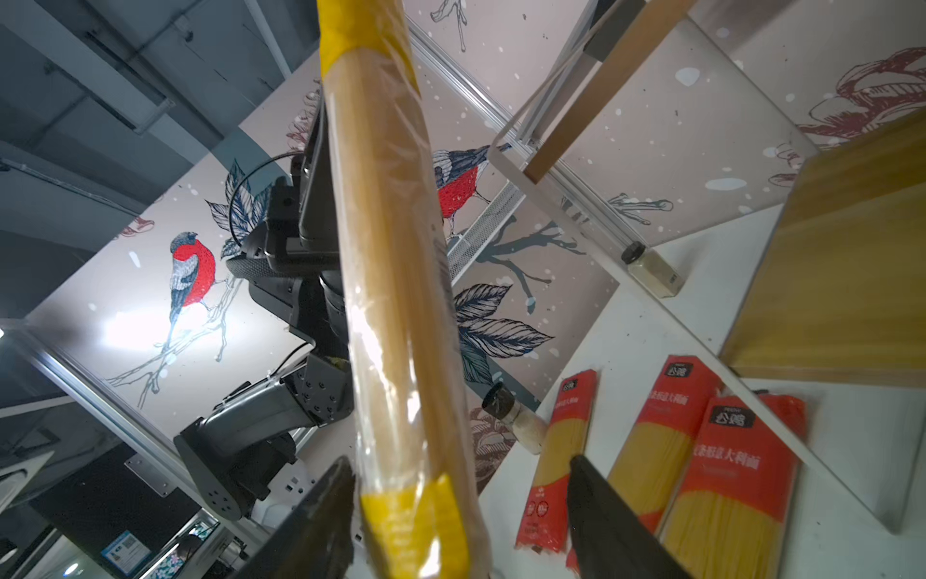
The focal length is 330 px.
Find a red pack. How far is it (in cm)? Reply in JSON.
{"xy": [545, 521], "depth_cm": 44.9}
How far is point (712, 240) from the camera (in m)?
0.602
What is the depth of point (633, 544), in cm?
6.3
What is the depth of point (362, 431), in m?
0.069
